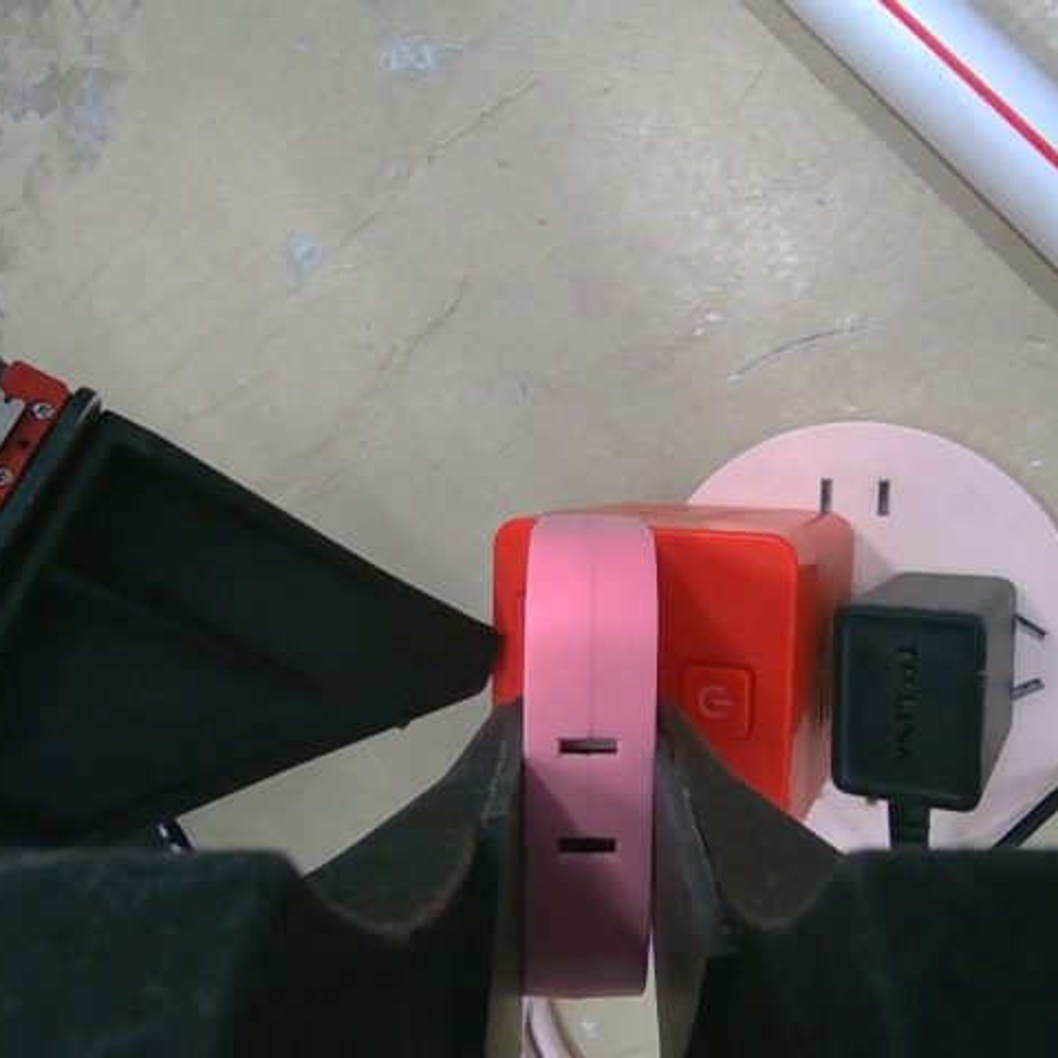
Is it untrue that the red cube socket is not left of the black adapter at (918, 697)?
Yes
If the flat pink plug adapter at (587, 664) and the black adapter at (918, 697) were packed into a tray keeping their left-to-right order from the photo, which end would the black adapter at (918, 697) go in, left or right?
Right
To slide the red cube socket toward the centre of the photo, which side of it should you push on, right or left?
Right
